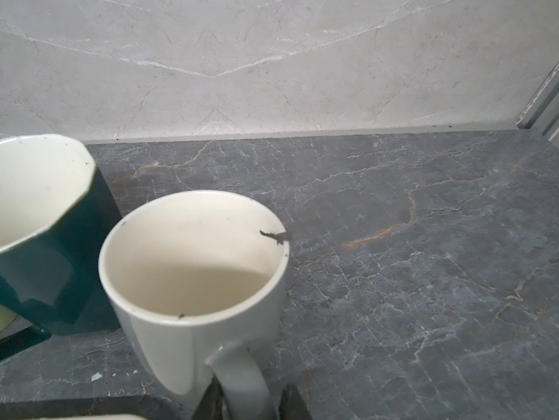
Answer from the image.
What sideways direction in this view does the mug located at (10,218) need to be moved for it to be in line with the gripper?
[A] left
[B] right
B
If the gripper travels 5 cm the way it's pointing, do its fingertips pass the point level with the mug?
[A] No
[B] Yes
A
